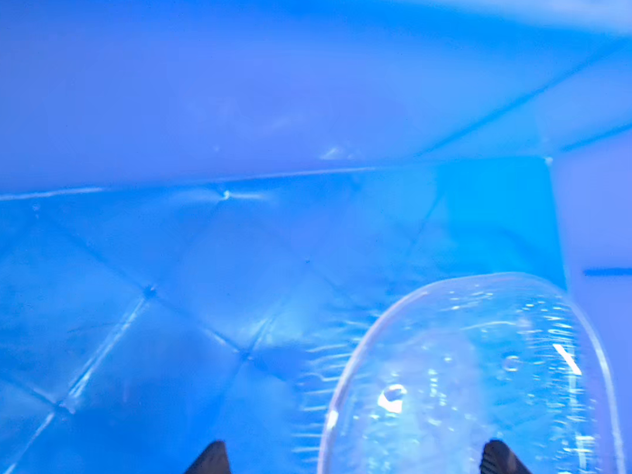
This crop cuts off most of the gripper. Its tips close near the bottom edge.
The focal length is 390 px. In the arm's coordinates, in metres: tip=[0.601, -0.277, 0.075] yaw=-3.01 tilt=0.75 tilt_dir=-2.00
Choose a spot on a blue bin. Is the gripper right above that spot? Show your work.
Blue bin: pixel (220, 208)
Where the gripper would land: (297, 414)
Offset right in the image ≈ -0.028 m
Offset up in the image ≈ 0.063 m
Image right, in the arm's axes = (cos(yaw), sin(yaw)) = (cos(-3.01), sin(-3.01)) = (-0.991, -0.131)
Image up, in the arm's axes = (-sin(yaw), cos(yaw)) = (0.131, -0.991)
Move = offset right × image right + offset up × image up = -0.028 × (-0.991, -0.131) + 0.063 × (0.131, -0.991) = (0.036, -0.059) m
New position = tip + move = (0.601, -0.277) + (0.036, -0.059) = (0.637, -0.336) m
Length of the move = √(0.036² + (-0.059)²) = 0.069 m
Lined up (within 0.02 m)? 0.069 ≥ 0.02, so no
